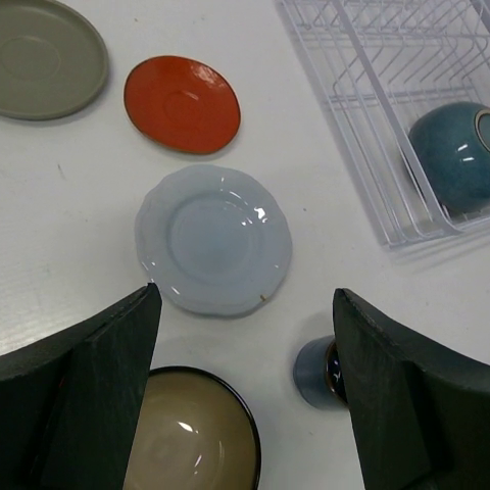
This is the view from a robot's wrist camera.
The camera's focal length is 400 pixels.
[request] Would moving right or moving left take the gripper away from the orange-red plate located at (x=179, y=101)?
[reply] Right
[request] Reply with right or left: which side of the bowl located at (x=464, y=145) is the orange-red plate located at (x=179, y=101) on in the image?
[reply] Left
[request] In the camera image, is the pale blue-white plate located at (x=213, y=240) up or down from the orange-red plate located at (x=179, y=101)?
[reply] Down
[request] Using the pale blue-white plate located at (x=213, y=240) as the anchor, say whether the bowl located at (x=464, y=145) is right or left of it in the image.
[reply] Right
